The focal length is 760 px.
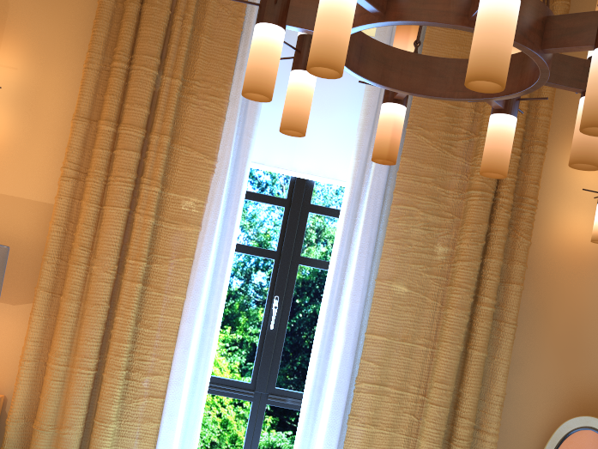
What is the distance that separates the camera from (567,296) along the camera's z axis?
13.7 ft

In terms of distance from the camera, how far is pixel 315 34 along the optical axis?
1802 millimetres

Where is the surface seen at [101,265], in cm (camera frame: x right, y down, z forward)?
(-96, 20, 367)

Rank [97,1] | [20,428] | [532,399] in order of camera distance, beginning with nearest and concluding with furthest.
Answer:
[20,428], [97,1], [532,399]

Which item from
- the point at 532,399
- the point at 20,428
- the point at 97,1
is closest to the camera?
the point at 20,428

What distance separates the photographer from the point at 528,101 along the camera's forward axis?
4029 millimetres

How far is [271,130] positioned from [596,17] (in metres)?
2.51

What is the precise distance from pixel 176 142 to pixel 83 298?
2.97 ft

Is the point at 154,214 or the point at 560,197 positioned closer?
the point at 154,214

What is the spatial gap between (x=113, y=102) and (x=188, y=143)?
42 centimetres

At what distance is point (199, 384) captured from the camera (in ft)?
12.5

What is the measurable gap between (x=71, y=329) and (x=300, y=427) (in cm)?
125

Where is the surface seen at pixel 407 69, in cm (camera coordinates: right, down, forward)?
(34, -49, 249)

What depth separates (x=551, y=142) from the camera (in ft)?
13.9

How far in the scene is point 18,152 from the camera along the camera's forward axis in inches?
153

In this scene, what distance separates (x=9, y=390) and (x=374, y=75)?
2536mm

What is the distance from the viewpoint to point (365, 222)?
154 inches

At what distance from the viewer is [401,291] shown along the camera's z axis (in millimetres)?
3915

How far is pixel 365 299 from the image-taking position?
3978 mm

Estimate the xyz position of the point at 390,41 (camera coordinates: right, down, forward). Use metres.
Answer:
(0.48, -0.96, 4.09)

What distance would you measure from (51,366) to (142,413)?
20.0 inches

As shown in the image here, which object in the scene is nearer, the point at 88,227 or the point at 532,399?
the point at 88,227
